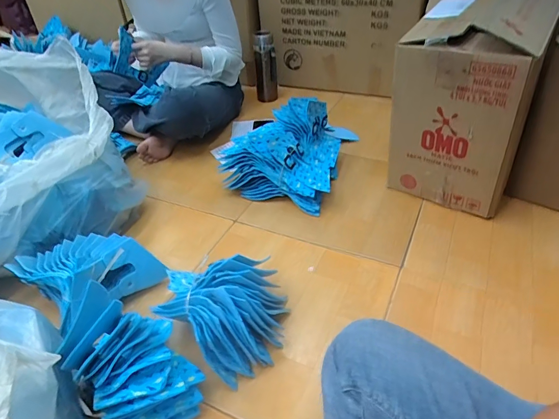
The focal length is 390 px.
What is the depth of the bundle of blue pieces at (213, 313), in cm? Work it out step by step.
Endpoints: (151, 310), (287, 310)
Physical size ~ 23.7 cm
Apparent size = 287 - 151 = 136 px
Distance = focal length * physical size / apparent size = 390 * 23.7 / 136 = 68.0 cm
